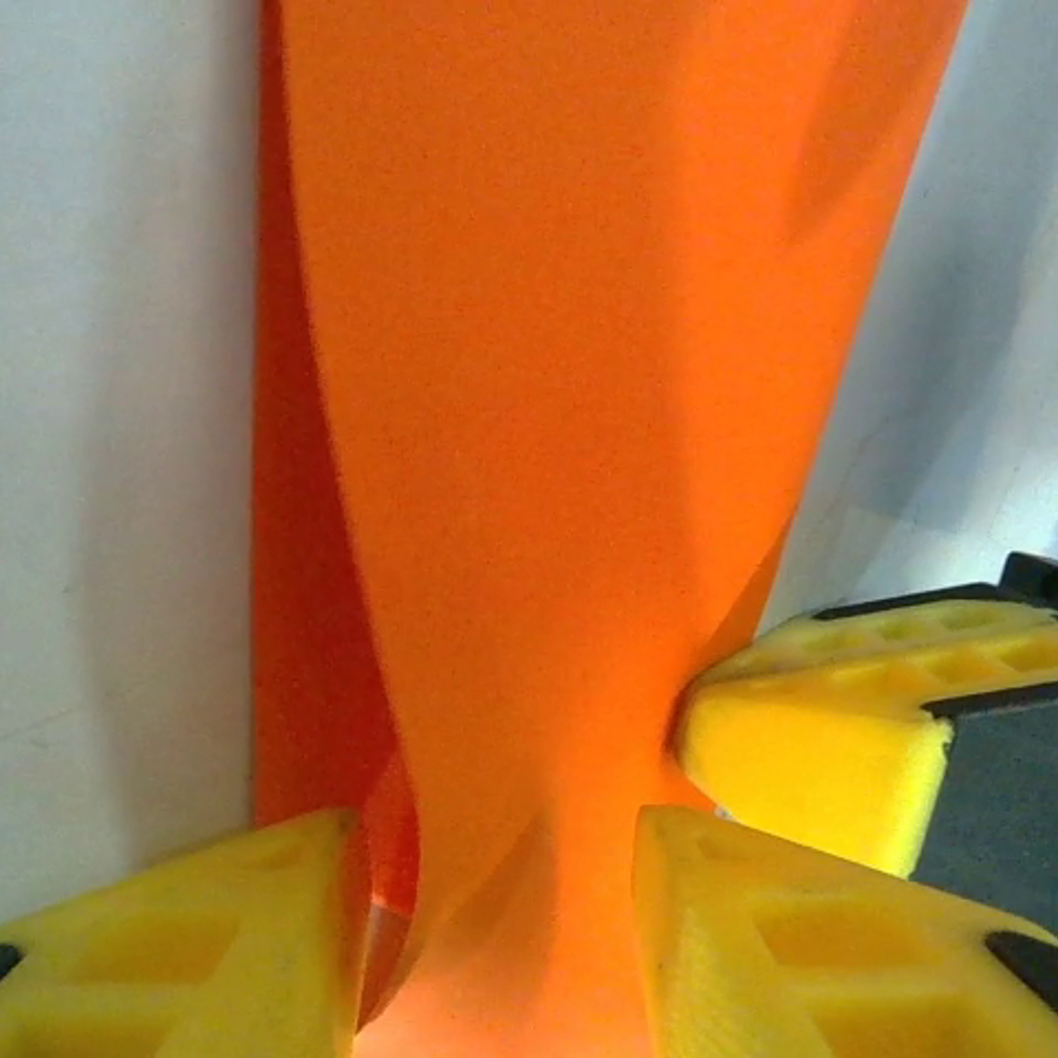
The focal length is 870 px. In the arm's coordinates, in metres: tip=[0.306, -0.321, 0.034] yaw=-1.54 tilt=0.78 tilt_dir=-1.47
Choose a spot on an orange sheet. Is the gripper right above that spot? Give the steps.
Orange sheet: at (585, 236)
Spot straight below the gripper: (434, 802)
Error right in the image ~ 0.021 m
Error up in the image ~ 0.061 m
Image right, in the arm's axes = (cos(yaw), sin(yaw)) = (cos(-1.54), sin(-1.54)) = (0.031, -1.000)
Image up, in the arm's axes = (-sin(yaw), cos(yaw)) = (1.000, 0.031)
Move = error right * image right + error up * image up = 0.021 * (0.031, -1.000) + 0.061 * (1.000, 0.031) = (0.062, -0.019) m
Target = tip + move = (0.306, -0.321) + (0.062, -0.019) = (0.368, -0.340) m
Length of the move = sqrt(0.062**2 + (-0.019)**2) = 0.065 m
Lined up (within 0.02 m)? 0.065 >= 0.02, so no
